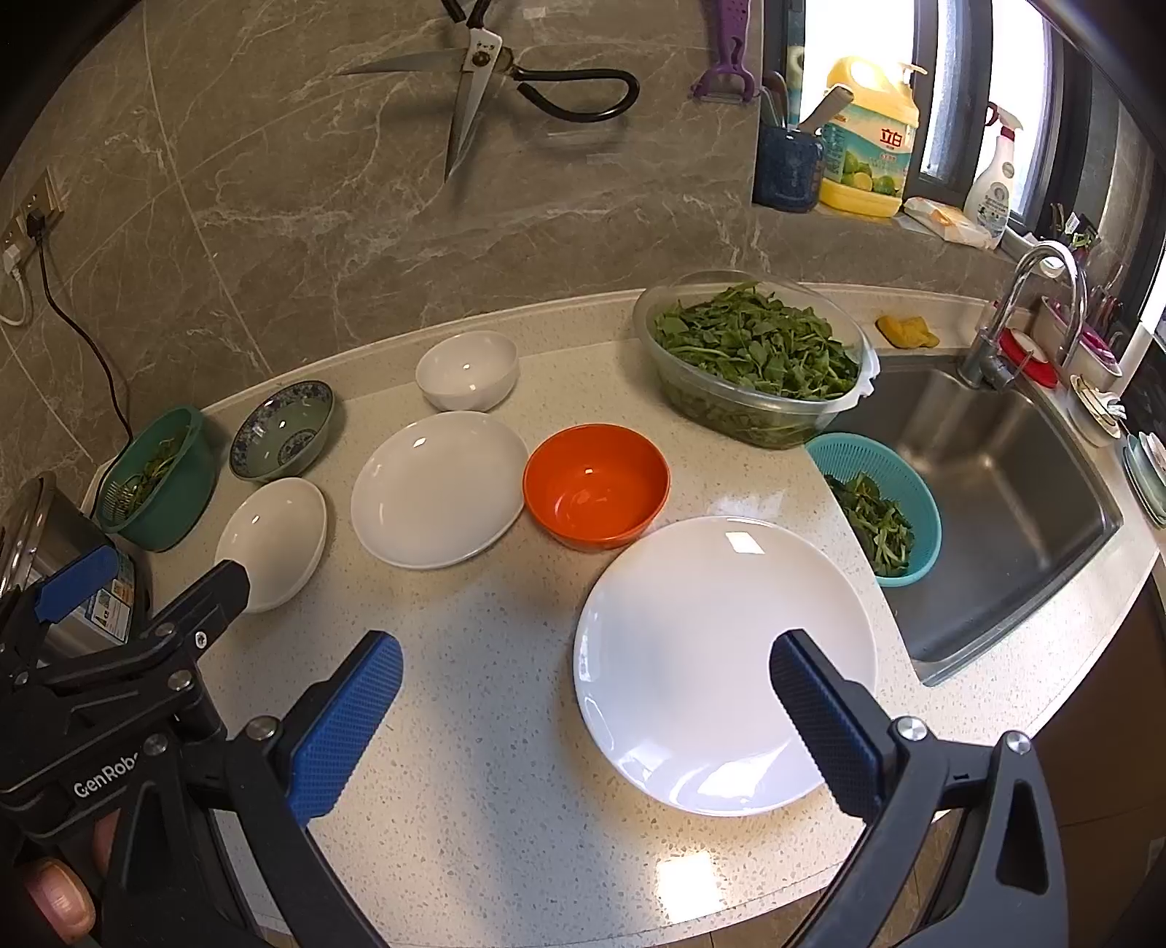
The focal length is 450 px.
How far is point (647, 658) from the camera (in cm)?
30.6
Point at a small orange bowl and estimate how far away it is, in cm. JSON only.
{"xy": [592, 482], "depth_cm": 38.5}
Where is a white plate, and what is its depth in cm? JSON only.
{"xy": [682, 620], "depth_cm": 31.9}
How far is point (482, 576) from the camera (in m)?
0.352
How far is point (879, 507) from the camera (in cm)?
57.7
